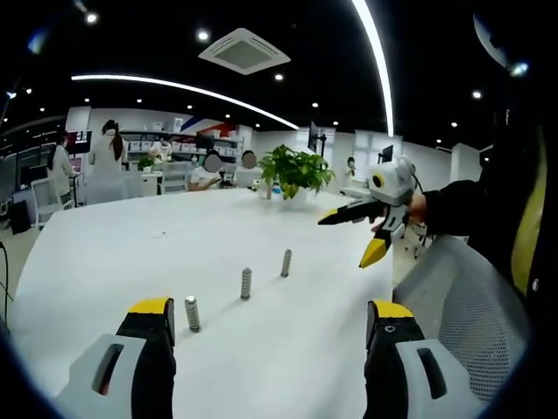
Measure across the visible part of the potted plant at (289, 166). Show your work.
Real span ~ 29.9 cm
Edges: (273, 150), (313, 189)
Span in the image = sqrt((313 - 273)**2 + (189 - 150)**2) = 56 px
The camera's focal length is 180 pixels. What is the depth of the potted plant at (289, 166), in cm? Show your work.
Distance = focal length * real span / span in the image = 180 * 29.9 / 56 = 96.1 cm
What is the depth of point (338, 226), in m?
0.771
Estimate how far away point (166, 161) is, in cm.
372.1
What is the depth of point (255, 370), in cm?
15.6
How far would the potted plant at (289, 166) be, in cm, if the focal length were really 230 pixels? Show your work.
Distance = focal length * real span / span in the image = 230 * 29.9 / 56 = 122.8 cm
